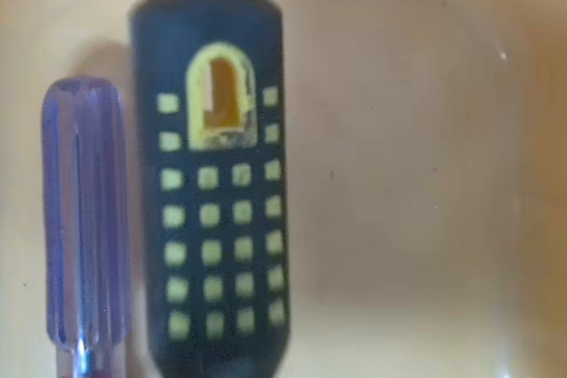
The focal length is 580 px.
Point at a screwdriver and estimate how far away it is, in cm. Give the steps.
Position in the image: (208, 62)
Edge pixels: (148, 321), (289, 315)
Span in pixels = √((289 − 148)² + (321 − 315)²) = 141 px
Real span ≈ 2.3 cm
Depth = focal length × real span / span in pixels = 580 × 2.3 / 141 = 9.5 cm
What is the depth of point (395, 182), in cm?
14.0
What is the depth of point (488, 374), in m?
0.139
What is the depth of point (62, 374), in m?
0.135
